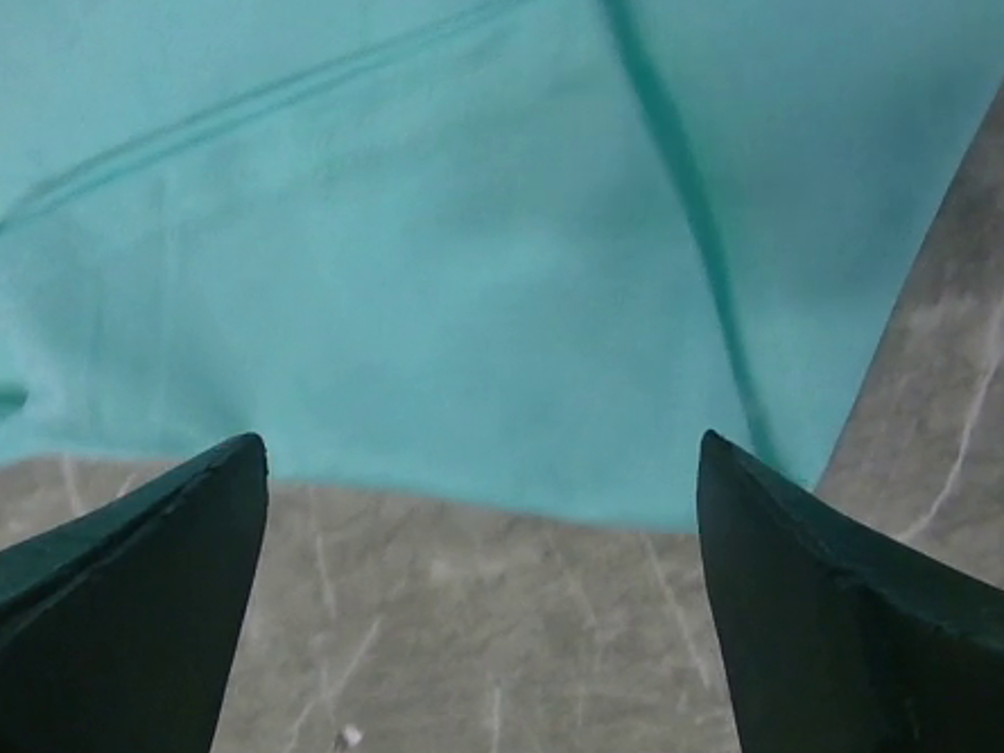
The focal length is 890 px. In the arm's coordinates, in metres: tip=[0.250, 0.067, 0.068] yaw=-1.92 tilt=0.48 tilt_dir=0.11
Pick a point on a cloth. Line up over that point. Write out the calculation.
Cloth: pixel (473, 154)
Spot straight below the gripper: (545, 321)
Offset right in the image ≈ -0.016 m
Offset up in the image ≈ 0.037 m
Image right, in the arm's axes = (cos(yaw), sin(yaw)) = (cos(-1.92), sin(-1.92)) = (-0.342, -0.940)
Image up, in the arm's axes = (-sin(yaw), cos(yaw)) = (0.940, -0.342)
Move = offset right · image right + offset up · image up = -0.016 · (-0.342, -0.940) + 0.037 · (0.940, -0.342) = (0.040, 0.002) m
Target = tip + move = (0.250, 0.067) + (0.040, 0.002) = (0.290, 0.069) m
Length of the move = √(0.040² + 0.002²) = 0.040 m
Already lined up (within 0.02 m)? 0.040 ≥ 0.02, so no
